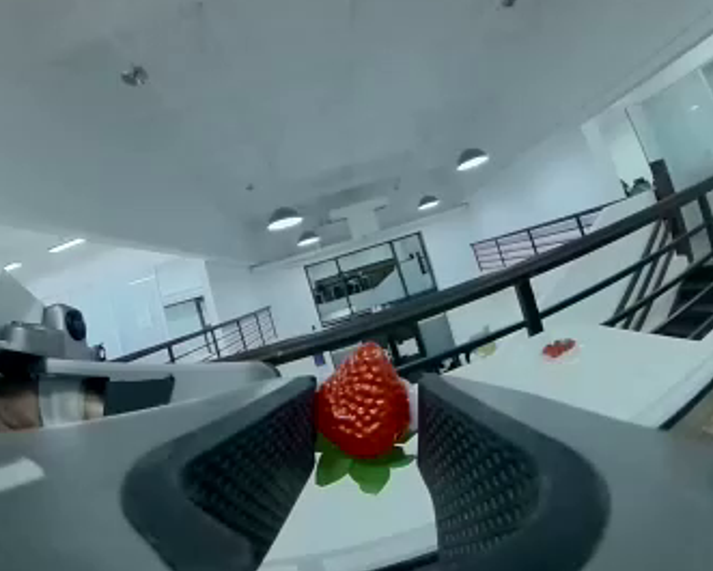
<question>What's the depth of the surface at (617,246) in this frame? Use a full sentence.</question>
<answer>In camera coordinates, the surface at (617,246) has a depth of 9.6 feet.</answer>
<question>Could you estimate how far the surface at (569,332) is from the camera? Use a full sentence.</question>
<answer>Looking through the camera, the surface at (569,332) is about 3.4 feet away.</answer>
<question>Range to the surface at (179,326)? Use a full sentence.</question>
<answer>The camera's distance to the surface at (179,326) comes out to 19.0 feet.</answer>
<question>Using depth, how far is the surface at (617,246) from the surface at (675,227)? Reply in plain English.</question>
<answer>Straight-line distance, the surface at (617,246) to the surface at (675,227): 3.7 feet.</answer>
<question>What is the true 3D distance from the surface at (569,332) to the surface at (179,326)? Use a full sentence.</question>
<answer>The distance from the surface at (569,332) to the surface at (179,326) is 20.6 feet.</answer>
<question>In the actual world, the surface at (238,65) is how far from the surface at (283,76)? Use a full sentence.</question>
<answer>Measured point to point, the surface at (238,65) and the surface at (283,76) are 1.9 feet apart.</answer>
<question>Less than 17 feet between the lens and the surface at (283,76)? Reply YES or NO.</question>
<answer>YES</answer>
